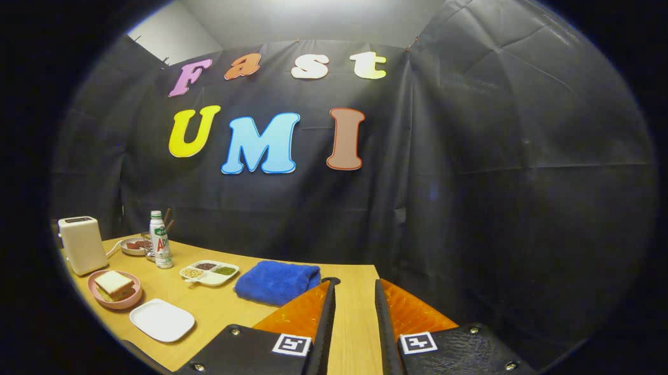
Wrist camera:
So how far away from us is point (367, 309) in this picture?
Approximately 393 millimeters
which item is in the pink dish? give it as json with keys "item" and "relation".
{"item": "sandwich or slice of bread", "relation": "in the pink dish"}
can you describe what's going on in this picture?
a two-fingered gripper with orange fingers points at a wooden table holding a white appliance, a bottle, some dishes and a folded blue cloth. behind it hang black curtains with big colourful letters on them.
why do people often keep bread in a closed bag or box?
it keeps the air from drying it out, so it stays soft for longer.
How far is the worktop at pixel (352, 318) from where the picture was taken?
Approximately 355 millimeters
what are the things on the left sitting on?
a light wooden table
